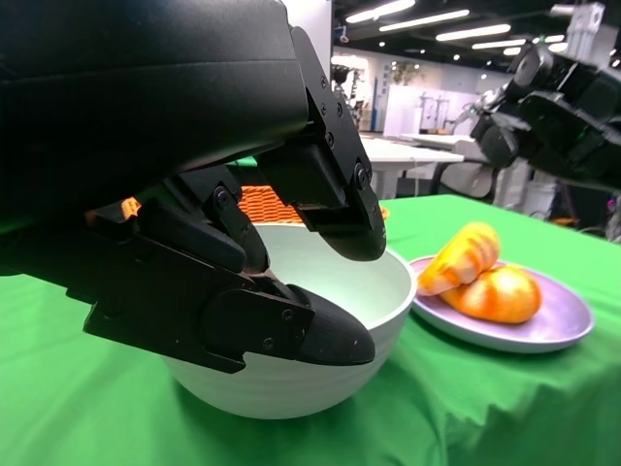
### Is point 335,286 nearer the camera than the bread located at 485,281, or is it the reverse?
point 335,286

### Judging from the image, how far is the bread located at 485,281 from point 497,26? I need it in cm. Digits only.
612.0

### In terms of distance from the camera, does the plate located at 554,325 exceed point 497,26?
No

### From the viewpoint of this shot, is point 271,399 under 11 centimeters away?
No

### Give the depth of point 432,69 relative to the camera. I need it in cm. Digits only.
530.1

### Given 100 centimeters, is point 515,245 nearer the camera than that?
Yes

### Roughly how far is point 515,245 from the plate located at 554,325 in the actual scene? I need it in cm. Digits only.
25.6

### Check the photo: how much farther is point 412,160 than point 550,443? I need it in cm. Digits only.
107.7

